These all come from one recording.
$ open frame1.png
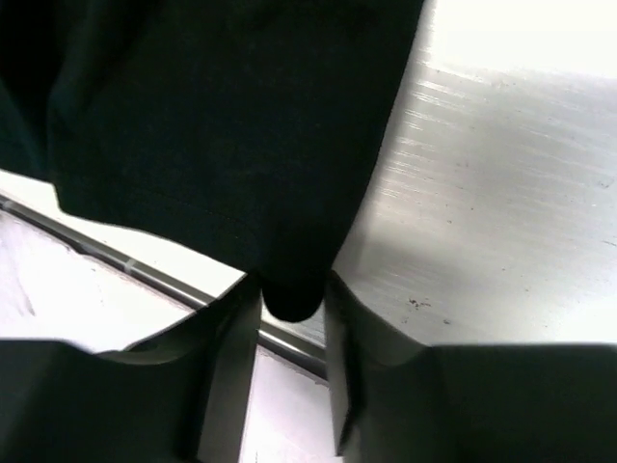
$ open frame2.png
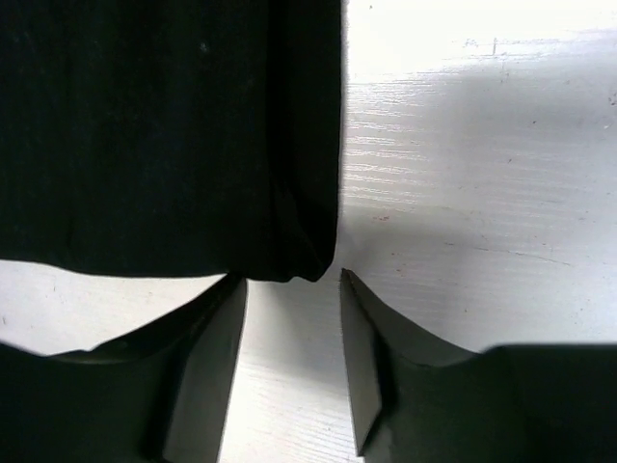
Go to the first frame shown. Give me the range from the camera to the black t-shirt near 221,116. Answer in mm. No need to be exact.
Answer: About 128mm
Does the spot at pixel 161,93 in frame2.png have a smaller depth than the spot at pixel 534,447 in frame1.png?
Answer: No
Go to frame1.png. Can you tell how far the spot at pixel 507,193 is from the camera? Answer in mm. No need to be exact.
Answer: About 106mm
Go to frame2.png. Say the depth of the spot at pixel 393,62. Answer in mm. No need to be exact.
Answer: About 115mm
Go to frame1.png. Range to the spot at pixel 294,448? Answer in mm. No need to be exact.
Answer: About 204mm
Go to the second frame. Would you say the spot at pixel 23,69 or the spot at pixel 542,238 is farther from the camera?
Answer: The spot at pixel 23,69
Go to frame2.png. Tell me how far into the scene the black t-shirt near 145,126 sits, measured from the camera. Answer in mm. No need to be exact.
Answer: About 150mm
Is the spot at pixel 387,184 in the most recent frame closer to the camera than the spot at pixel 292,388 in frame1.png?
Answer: Yes
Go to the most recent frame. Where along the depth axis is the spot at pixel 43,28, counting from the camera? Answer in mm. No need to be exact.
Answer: About 147mm
